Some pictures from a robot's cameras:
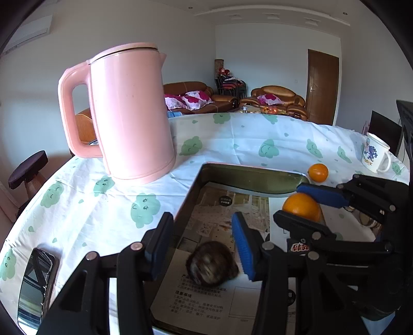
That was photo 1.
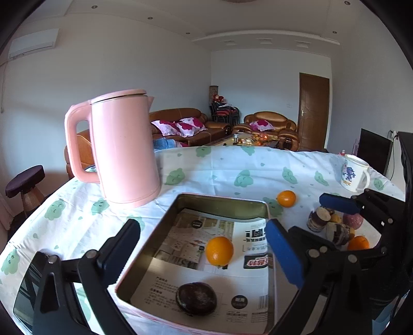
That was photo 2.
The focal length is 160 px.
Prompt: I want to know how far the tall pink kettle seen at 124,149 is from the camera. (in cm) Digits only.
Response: 25.8

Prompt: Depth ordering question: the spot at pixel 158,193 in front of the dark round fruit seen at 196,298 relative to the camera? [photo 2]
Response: No

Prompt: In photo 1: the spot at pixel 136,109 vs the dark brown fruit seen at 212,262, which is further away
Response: spot at pixel 136,109

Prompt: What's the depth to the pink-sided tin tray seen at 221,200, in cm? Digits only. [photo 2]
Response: 25.5

